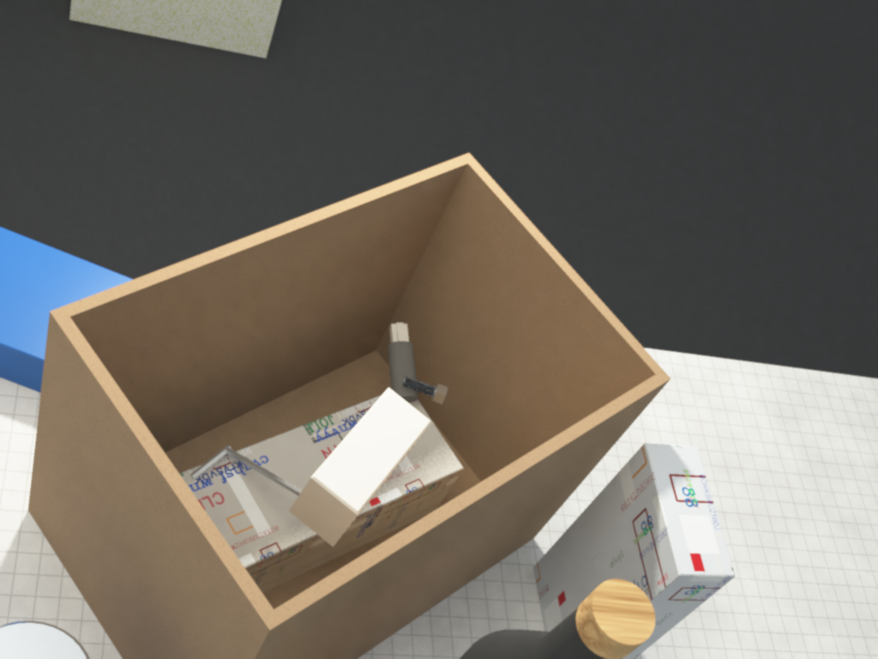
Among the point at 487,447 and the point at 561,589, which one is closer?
the point at 561,589

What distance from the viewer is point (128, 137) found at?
1.862m

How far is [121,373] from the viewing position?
67.6 centimetres

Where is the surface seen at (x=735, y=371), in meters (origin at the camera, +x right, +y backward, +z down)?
(0.267, -1.044, 0.038)

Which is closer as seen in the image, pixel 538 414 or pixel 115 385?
pixel 115 385

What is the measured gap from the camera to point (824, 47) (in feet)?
8.969

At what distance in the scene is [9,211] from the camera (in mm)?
1702

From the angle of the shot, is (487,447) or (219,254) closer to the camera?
(219,254)

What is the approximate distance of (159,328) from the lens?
663mm

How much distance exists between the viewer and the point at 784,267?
220.6 cm

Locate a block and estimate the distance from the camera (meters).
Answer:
[359, 467], 0.658 meters

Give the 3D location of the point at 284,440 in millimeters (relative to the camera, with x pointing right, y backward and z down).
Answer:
(-103, -767, 74)

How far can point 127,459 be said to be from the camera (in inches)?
23.02

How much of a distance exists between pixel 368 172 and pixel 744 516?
1188 mm

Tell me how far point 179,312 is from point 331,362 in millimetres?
228

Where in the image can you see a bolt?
(435, 392)

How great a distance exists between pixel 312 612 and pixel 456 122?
5.489 feet

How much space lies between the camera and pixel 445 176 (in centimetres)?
75.2

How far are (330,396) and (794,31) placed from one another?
220.2 centimetres
